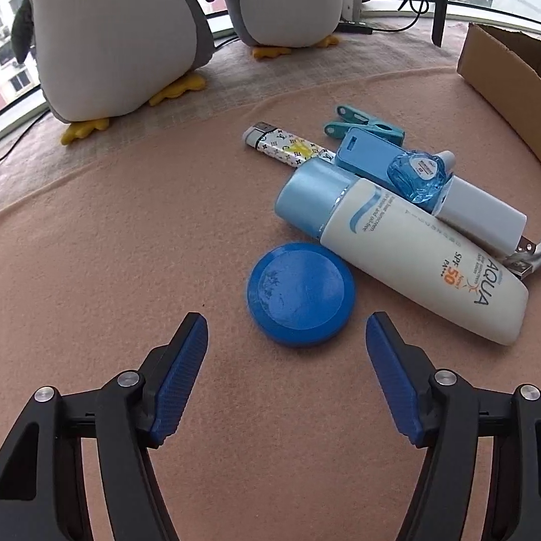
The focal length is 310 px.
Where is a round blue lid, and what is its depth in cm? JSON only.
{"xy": [300, 292], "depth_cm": 13.0}
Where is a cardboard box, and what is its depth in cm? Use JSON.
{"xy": [536, 102], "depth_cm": 17.1}
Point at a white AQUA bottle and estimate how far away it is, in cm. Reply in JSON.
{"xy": [381, 233], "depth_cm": 12.5}
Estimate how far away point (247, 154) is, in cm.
20.1
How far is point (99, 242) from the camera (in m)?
0.167
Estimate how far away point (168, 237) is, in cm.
16.9
